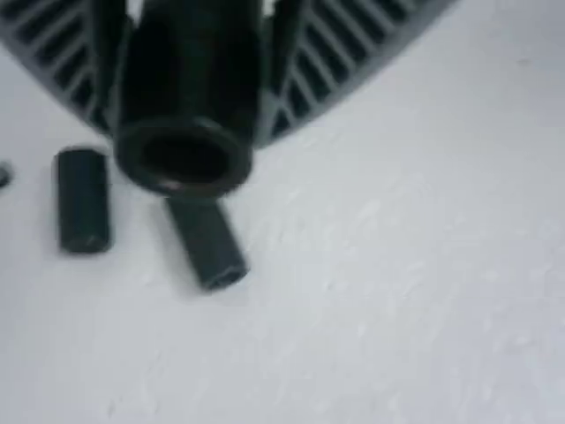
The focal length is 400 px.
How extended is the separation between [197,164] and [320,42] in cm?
3.9

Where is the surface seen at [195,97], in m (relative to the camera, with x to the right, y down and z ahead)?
(-0.016, -0.021, 0.079)

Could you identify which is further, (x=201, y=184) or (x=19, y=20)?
(x=201, y=184)

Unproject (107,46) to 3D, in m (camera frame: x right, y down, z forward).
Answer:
(-0.034, -0.031, 0.080)

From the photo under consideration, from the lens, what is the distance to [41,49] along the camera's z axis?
0.241 feet

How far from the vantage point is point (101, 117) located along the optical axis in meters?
0.094

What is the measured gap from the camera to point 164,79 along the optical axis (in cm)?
8.0

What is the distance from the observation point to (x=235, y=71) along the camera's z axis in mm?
84

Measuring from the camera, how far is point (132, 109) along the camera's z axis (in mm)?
80

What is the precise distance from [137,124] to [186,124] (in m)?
0.010

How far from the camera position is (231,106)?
0.082 meters

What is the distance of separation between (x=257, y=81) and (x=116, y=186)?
0.201m

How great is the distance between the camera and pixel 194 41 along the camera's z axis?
0.269 feet

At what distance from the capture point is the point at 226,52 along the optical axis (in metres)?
0.084

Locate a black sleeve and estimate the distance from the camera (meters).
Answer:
(191, 87), 0.079 meters
